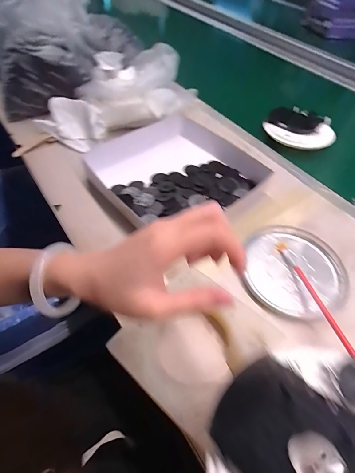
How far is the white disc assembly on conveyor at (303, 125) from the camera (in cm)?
49.8
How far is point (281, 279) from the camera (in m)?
0.324
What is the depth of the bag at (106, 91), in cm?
47.7
